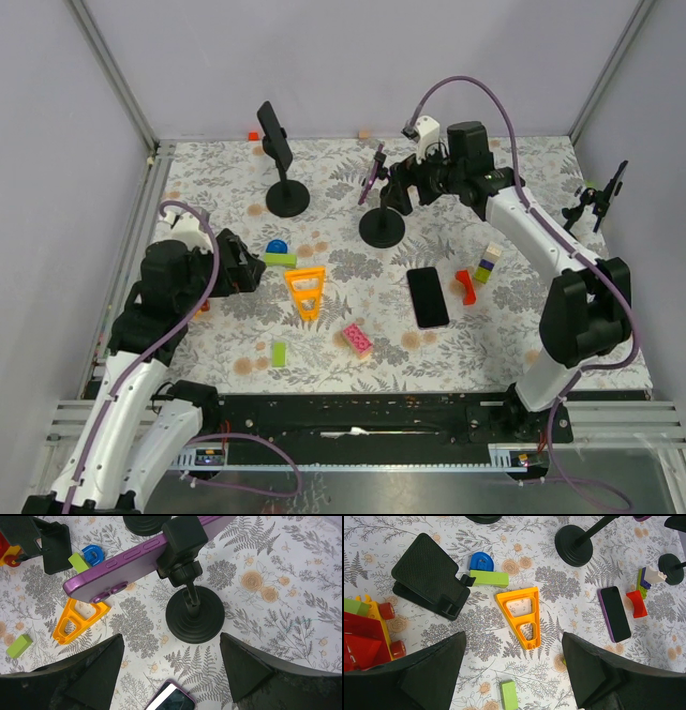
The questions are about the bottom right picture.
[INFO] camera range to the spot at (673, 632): 55.2cm
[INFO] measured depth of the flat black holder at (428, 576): 22.3cm
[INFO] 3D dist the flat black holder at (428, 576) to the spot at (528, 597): 20.2cm
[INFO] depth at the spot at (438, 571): 23.2cm
